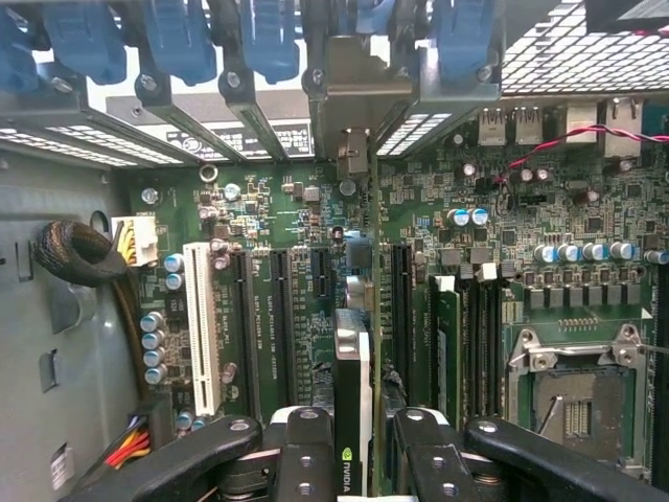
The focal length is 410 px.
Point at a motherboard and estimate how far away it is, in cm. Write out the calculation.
Location: (516, 316)
Edge pixels: (141, 269), (657, 312)
Apparent span = √((657 - 141)² + (312 - 269)²) = 518 px
Physical span ≈ 27.5 cm
Distance = focal length · physical span / apparent span = 410 · 27.5 / 518 = 21.8 cm
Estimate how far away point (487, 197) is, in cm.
21.2
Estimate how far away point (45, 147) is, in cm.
13.9
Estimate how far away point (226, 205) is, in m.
0.209
